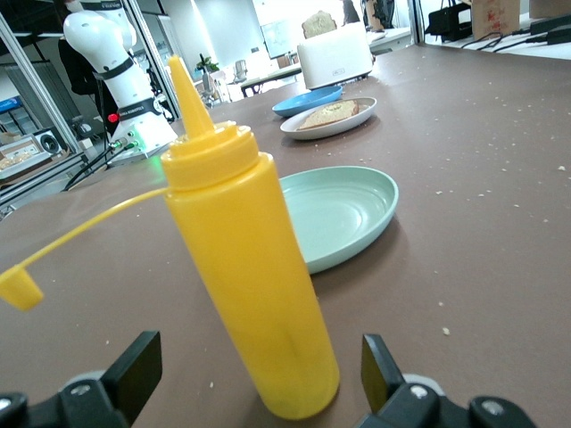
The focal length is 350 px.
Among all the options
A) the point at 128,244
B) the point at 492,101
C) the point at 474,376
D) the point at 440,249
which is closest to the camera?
the point at 474,376

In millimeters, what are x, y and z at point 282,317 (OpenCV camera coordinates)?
(-2, 45, 151)

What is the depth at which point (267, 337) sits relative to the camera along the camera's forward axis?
0.503 feet

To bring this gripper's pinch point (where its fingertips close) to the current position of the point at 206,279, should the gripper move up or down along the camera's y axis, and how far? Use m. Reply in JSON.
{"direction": "up", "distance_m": 0.033}

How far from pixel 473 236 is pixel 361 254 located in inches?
3.48

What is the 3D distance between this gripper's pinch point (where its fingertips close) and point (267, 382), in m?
0.023

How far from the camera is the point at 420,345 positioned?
0.657ft

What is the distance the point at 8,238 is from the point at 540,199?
0.833 meters

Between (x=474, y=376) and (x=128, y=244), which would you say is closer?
(x=474, y=376)

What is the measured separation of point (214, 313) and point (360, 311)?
0.121 meters

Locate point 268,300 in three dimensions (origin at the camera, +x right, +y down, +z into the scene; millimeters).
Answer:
(-8, 36, 145)

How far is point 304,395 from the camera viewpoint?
0.564 feet

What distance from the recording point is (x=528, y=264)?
0.753ft

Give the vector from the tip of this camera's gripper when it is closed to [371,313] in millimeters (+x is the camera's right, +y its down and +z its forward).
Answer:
(68, 7, 70)

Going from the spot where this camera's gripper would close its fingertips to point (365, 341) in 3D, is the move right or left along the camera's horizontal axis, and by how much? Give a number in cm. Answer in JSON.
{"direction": "right", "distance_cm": 4.2}

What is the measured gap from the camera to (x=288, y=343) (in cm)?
15.7

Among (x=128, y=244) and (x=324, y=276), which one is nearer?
(x=324, y=276)

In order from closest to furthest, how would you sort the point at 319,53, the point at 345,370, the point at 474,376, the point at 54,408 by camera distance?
1. the point at 54,408
2. the point at 474,376
3. the point at 345,370
4. the point at 319,53

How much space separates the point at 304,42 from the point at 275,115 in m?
0.281

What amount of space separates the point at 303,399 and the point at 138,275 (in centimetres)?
27.5

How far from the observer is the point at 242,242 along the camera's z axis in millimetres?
132

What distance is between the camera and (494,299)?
21.3 cm

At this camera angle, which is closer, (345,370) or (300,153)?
(345,370)

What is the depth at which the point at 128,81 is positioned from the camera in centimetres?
97.8

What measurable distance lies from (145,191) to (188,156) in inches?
23.94

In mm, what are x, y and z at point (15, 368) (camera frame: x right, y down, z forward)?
(-238, 134, 299)

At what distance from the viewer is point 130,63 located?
0.976 meters
